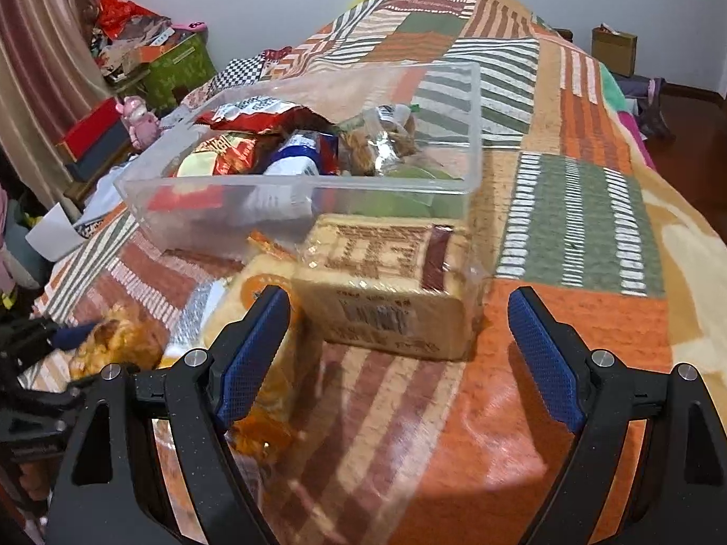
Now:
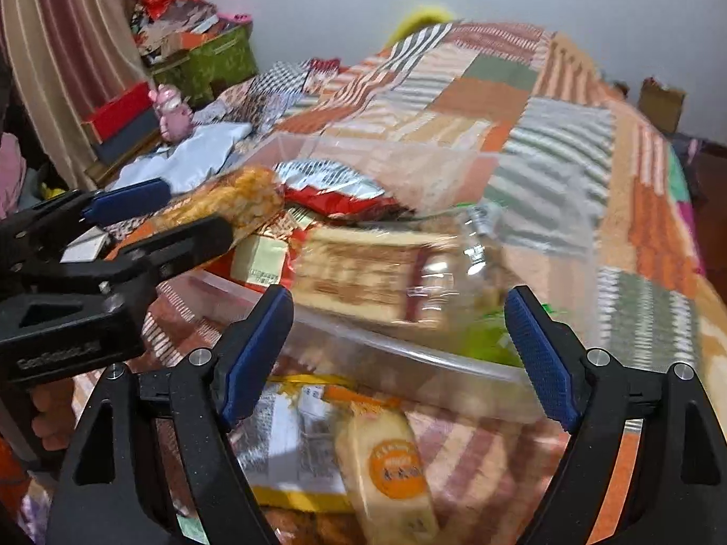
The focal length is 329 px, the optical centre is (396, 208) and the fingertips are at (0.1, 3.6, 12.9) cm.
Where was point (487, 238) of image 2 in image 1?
[391, 127]
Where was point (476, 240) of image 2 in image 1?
[380, 128]
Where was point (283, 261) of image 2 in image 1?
[213, 166]
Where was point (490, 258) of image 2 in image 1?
[401, 147]
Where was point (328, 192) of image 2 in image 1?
[256, 114]
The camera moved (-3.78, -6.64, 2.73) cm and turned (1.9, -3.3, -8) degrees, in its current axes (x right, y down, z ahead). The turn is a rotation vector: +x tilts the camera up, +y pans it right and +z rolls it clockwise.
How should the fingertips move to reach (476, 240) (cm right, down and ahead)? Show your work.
In image 1: (380, 128)
Lens distortion: small
With the camera's turn undone = (380, 128) rotated by (-1.9, 3.3, 8) degrees = (409, 139)
Disparity in y = 139 - 240 = -101 px
Pixels from centre = 139 - 208 = -69 px
Depth = (focal length * move down - pixels from centre * move ahead) / disparity = (329 * (-6.64) - (-69) * 2.73) / (-101) = (-2184.56 - (-188.37)) / (-101) = -1996.19 / (-101) = 19.8 cm
Right of the camera = (x - centre x) * depth / focal length = (476 - 396) * 19.8 / 329 = 4.8 cm
Down from the camera = (y - centre y) * depth / focal length = (240 - 208) * 19.8 / 329 = 1.9 cm
From the fingertips = (right, down, depth) - fingertips = (4.8, 1.9, 19.8) - (0.1, 3.6, 12.9) = (4.7, -1.7, 6.9) cm
Between the fingers? no
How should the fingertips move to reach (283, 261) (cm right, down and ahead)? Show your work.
In image 1: (213, 166)
Lens distortion: too large to triangulate
Depth ~ 17.9 cm
Right of the camera ~ -6.5 cm
Down from the camera ~ 3.0 cm
From the fingertips = (right, down, depth) - fingertips = (-6.5, 3.0, 17.9) - (0.1, 3.6, 12.9) = (-6.6, -0.6, 5.0) cm
Between the fingers? no
